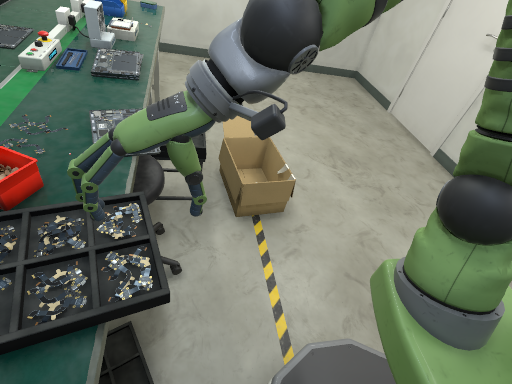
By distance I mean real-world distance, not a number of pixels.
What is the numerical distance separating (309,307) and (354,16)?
1.36 metres

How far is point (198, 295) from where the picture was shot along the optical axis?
133.9 cm

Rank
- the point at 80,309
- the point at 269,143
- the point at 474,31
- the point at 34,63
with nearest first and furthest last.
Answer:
the point at 80,309, the point at 34,63, the point at 269,143, the point at 474,31

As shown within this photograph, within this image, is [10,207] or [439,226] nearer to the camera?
[439,226]

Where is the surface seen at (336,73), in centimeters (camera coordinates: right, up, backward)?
(111.0, 163.4, -401.0)

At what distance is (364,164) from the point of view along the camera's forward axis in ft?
8.08

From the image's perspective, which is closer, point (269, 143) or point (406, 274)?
point (406, 274)

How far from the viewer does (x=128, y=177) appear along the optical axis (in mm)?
750

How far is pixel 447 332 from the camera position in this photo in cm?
46.9

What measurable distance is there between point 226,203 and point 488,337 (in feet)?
4.77

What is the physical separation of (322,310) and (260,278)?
334 mm

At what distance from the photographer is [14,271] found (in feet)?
1.64

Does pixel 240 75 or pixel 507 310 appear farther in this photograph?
pixel 507 310

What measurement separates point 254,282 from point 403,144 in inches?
88.71

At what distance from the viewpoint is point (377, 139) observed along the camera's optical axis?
112.28 inches

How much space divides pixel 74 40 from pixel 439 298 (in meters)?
1.65

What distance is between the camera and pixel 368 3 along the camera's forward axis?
25.4 cm

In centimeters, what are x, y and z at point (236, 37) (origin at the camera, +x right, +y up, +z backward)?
(-1.9, 14.7, -27.7)

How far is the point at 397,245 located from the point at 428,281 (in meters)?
1.49

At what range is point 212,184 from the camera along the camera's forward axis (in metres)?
1.91

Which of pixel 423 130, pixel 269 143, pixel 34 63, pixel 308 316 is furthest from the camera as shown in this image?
pixel 423 130

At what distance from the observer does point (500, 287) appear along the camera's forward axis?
1.455 feet

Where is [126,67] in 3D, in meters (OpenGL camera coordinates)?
(-0.526, 0.506, -1.180)
